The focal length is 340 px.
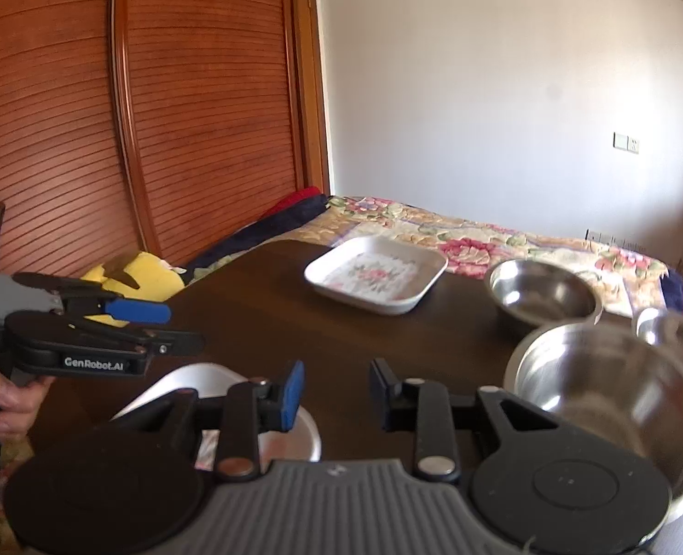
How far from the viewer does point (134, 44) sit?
1.952 feet

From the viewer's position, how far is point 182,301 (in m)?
0.389

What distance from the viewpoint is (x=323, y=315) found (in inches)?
13.55

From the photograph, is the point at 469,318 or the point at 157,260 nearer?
the point at 469,318

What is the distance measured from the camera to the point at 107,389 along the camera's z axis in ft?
0.832

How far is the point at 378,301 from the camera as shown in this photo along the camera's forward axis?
0.331 metres

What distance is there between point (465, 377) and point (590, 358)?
0.107 m

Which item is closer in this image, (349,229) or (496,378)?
(496,378)

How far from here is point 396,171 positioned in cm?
206.9

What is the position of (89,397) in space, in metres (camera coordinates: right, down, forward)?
(-0.239, 0.112, 0.241)

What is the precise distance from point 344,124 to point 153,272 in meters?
1.833

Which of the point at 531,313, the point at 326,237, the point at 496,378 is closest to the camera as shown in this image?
the point at 496,378

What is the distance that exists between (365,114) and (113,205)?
170.6cm

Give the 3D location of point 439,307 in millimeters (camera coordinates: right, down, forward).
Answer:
(102, 31, 340)

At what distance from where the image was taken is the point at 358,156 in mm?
2159

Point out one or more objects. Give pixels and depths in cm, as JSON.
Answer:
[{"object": "large steel bowl", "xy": [613, 390], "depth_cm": 20.3}]

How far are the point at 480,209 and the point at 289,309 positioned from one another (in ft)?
5.975

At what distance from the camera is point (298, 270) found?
437 millimetres
